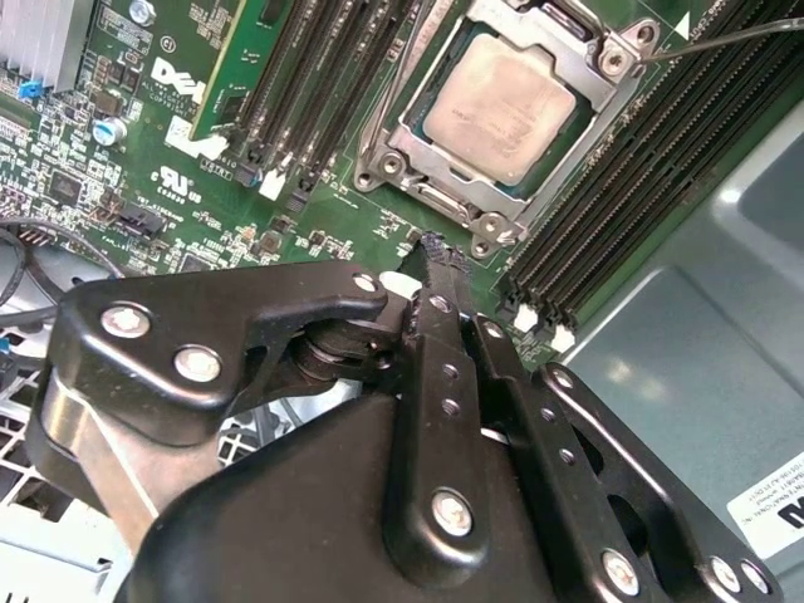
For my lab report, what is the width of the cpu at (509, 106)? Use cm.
I'd say 4.3 cm.
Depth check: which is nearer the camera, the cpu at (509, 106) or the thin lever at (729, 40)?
the thin lever
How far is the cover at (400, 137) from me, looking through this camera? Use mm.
Roughly 180 mm from the viewpoint.
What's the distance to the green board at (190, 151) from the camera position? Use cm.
Close to 19.1 cm.
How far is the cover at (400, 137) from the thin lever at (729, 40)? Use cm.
Approximately 10.2 cm.
